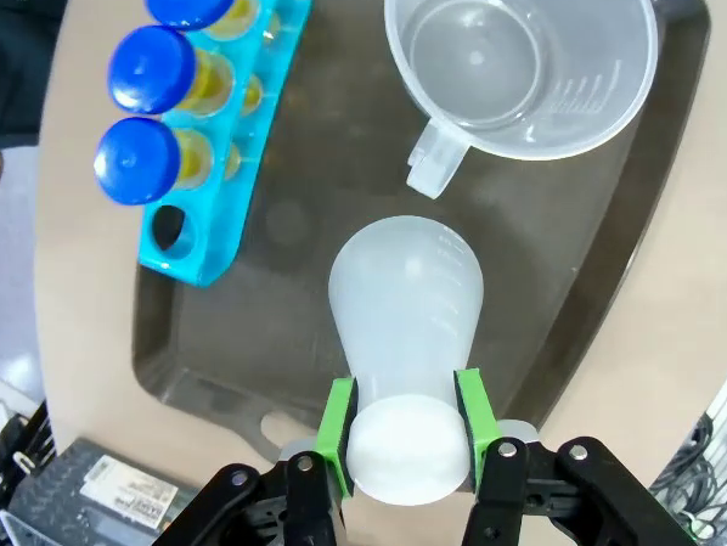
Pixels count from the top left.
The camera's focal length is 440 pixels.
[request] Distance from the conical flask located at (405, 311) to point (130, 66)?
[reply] 0.142 m.
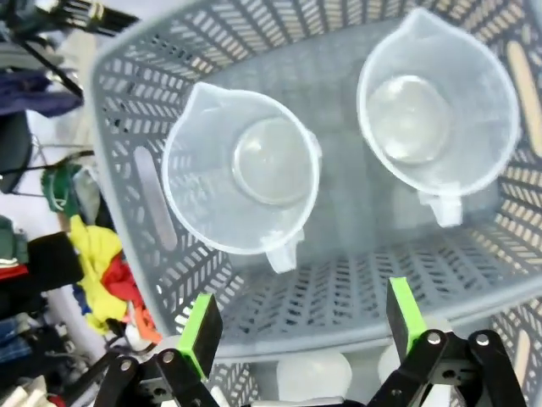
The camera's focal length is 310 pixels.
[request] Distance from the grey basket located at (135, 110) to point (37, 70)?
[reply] 1.394 m.
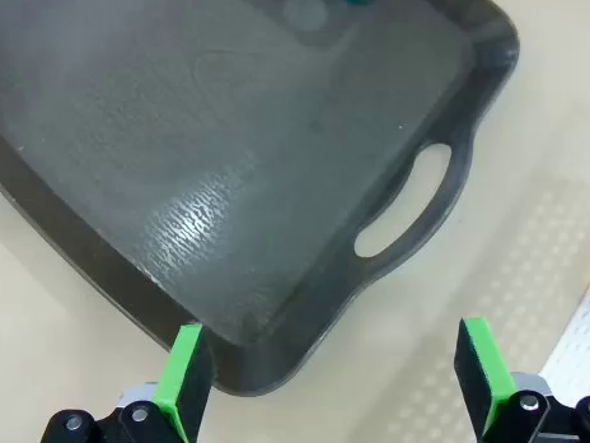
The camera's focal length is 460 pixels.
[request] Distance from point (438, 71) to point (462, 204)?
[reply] 0.087 m.
